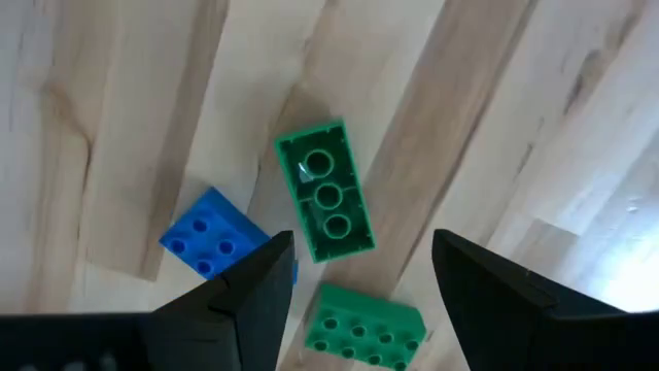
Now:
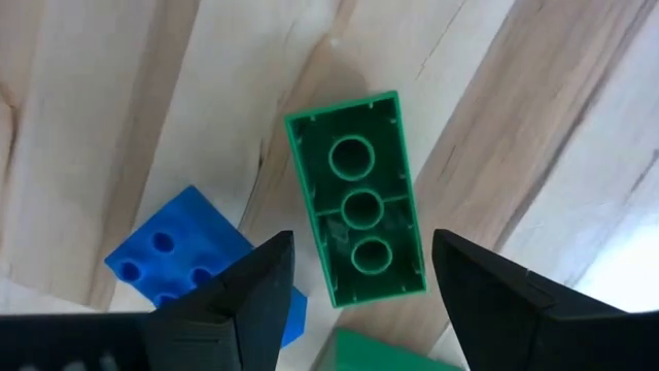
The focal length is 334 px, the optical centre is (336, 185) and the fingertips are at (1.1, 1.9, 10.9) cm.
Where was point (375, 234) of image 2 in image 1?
[338, 212]
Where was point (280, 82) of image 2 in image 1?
[270, 112]
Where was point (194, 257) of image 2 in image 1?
[220, 235]
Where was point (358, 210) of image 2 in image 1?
[326, 197]
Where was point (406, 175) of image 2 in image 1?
[353, 173]
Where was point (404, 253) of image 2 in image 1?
[358, 223]
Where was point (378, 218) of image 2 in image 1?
[339, 202]
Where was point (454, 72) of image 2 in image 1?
[386, 101]
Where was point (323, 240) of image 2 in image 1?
[304, 218]
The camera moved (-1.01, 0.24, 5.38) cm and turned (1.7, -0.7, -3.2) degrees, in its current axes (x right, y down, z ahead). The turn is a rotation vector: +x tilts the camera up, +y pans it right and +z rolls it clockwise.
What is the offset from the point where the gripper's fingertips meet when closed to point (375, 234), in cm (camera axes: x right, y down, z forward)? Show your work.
Same point in image 1: (338, 212)
Lens distortion: small
Without the rotation = (338, 212) rotated by (-1.7, 0.7, 3.2) degrees = (340, 222)
Shift in x = 340 − 375 = -35 px
Pixels from centre = 340 − 336 = 4 px
Depth = (focal length × move right − pixels from centre × move ahead) ÷ shift = (334 × (-1.01) − 4 × 5.38) ÷ (-35) = (-337.34 − 21.52) ÷ (-35) = -358.86 ÷ (-35) = 10.3 cm
Right of the camera = (x − centre x) × depth ÷ focal length = (375 − 336) × 10.3 ÷ 334 = 1.2 cm
Down from the camera = (y − centre y) × depth ÷ focal length = (234 − 185) × 10.3 ÷ 334 = 1.5 cm
From the fingertips = (right, down, depth) − fingertips = (1.2, 1.5, 10.3) − (1.1, 1.9, 10.9) = (0.1, -0.4, -0.6) cm
Is that point where the fingertips would close? yes
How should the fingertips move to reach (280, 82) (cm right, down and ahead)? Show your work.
Same point in image 1: (270, 112)
Lens distortion: small
Without the rotation = (270, 112) rotated by (-1.7, 0.7, 3.2) degrees = (278, 119)
Shift in y = 119 − 82 = 37 px
Pixels from centre = 119 − 185 = -66 px
Depth = (focal length × move down − pixels from centre × move ahead) ÷ shift = (334 × 0.24 − (-66) × 5.38) ÷ 37 = (80.16 − (-355.08)) ÷ 37 = 435.24 ÷ 37 = 11.8 cm
Right of the camera = (x − centre x) × depth ÷ focal length = (280 − 336) × 11.8 ÷ 334 = -2.0 cm
Down from the camera = (y − centre y) × depth ÷ focal length = (82 − 185) × 11.8 ÷ 334 = -3.6 cm
From the fingertips = (right, down, depth) − fingertips = (-2.0, -3.6, 11.8) − (1.1, 1.9, 10.9) = (-3.1, -5.5, 0.9) cm
Is that point where the fingertips would close? no
